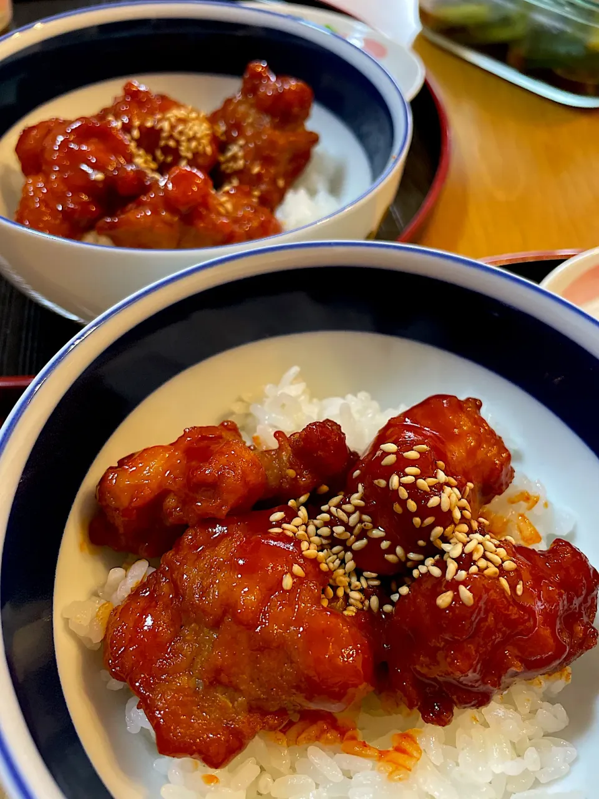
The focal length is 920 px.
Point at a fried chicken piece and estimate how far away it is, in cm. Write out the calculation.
Position in the image: (234, 639)
Endpoints: (116, 678), (334, 610)
Apparent span = √((334 − 116)² + (678 − 610)²) = 228 px
Real span ≈ 4.8 cm
Distance from the camera = focal length × real span ÷ apparent span = 920 × 4.8 ÷ 228 = 19.4 cm
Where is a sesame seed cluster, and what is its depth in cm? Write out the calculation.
Position in the image: (362, 533)
Endpoints: (269, 530), (513, 540)
Apparent span = √((513 − 269)² + (540 − 530)²) = 244 px
Real span ≈ 5.5 cm
Distance from the camera = focal length × real span ÷ apparent span = 920 × 5.5 ÷ 244 = 20.7 cm
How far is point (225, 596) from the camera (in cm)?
19.5
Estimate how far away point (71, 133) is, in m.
0.303
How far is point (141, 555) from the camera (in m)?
0.219
